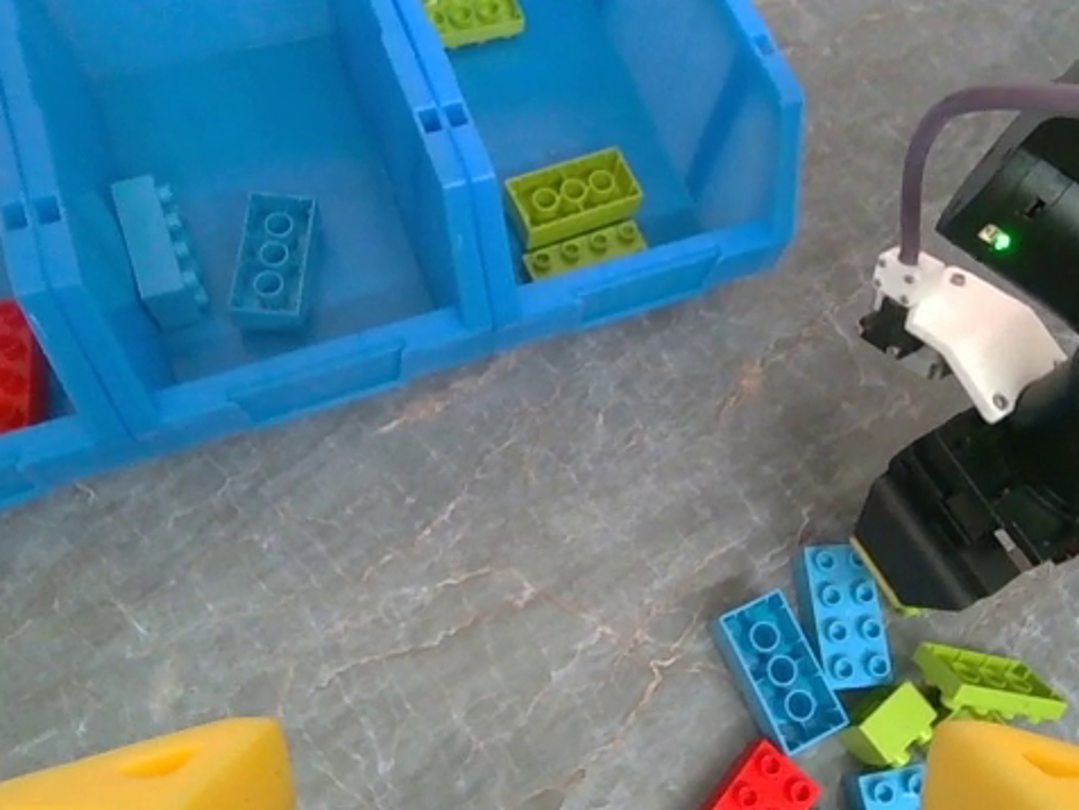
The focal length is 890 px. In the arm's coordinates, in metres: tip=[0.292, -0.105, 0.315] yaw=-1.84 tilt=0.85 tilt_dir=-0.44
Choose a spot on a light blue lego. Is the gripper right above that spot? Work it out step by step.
Light blue lego: pixel (774, 665)
Spot straight below the gripper: (478, 778)
Offset right in the picture ≈ 0.128 m
Offset up in the picture ≈ 0.047 m
Picture right, in the arm's axes = (cos(yaw), sin(yaw)) = (cos(-1.84), sin(-1.84)) = (-0.266, -0.964)
Picture up, in the arm's axes = (-sin(yaw), cos(yaw)) = (0.964, -0.266)
Move = offset right × picture right + offset up × picture up = 0.128 × (-0.266, -0.964) + 0.047 × (0.964, -0.266) = (0.011, -0.136) m
Goal = tip + move = (0.292, -0.105) + (0.011, -0.136) = (0.303, -0.241) m
Distance to move = √(0.011² + (-0.136)²) = 0.136 m
Lined up (within 0.02 m)? 0.136 ≥ 0.02, so no
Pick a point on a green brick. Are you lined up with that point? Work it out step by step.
Green brick: pixel (563, 200)
Spot straight below the gripper: (478, 778)
Offset right in the picture ≈ 0.030 m
Offset up in the picture ≈ 0.273 m
Picture right, in the arm's axes = (cos(yaw), sin(yaw)) = (cos(-1.84), sin(-1.84)) = (-0.266, -0.964)
Picture up, in the arm's axes = (-sin(yaw), cos(yaw)) = (0.964, -0.266)
Move = offset right × picture right + offset up × picture up = 0.030 × (-0.266, -0.964) + 0.273 × (0.964, -0.266) = (0.255, -0.102) m
Goal = tip + move = (0.292, -0.105) + (0.255, -0.102) = (0.547, -0.207) m
Distance to move = √(0.255² + (-0.102)²) = 0.275 m
Lined up (within 0.02 m)? 0.275 ≥ 0.02, so no
